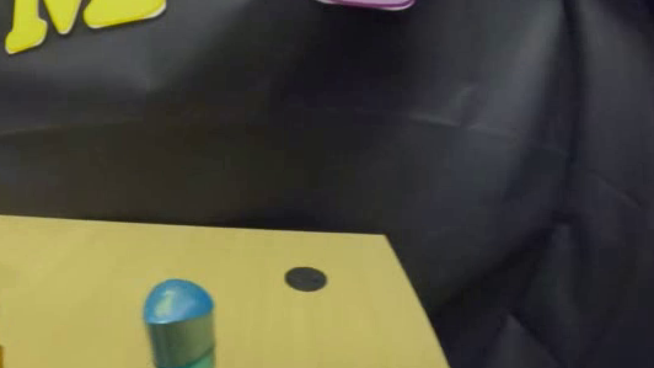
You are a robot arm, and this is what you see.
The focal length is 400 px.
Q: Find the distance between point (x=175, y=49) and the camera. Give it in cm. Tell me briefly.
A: The distance from the camera to point (x=175, y=49) is 59.1 cm.
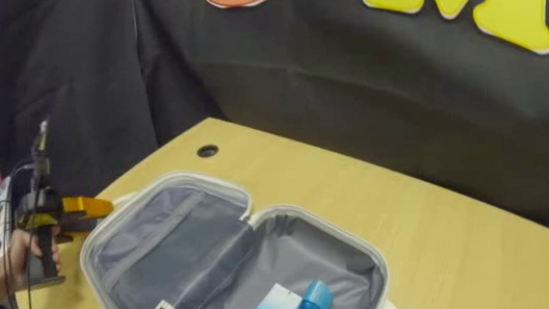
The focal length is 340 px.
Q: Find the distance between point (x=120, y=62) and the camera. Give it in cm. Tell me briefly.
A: The distance from the camera to point (x=120, y=62) is 79.4 cm.
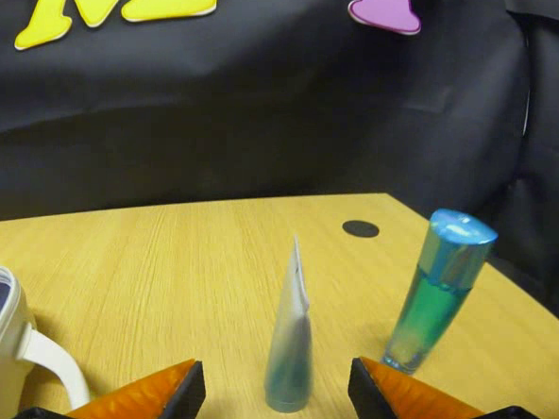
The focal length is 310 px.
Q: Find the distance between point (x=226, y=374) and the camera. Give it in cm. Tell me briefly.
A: The distance from the camera to point (x=226, y=374) is 17.9 cm.
